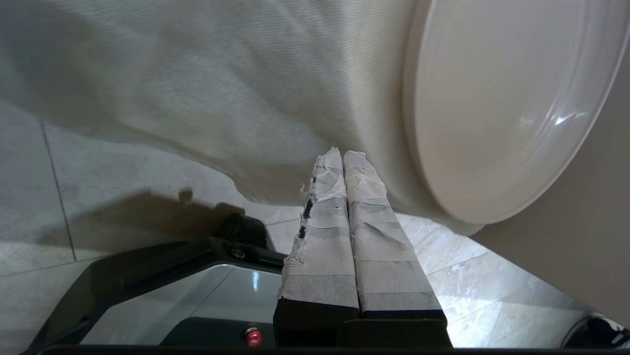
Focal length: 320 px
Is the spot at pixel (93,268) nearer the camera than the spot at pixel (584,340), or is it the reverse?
The spot at pixel (93,268)
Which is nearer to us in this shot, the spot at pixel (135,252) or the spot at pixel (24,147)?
The spot at pixel (24,147)
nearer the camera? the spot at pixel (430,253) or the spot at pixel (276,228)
The spot at pixel (276,228)
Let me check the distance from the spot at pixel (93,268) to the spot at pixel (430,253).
0.987 metres
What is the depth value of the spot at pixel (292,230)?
0.787 metres
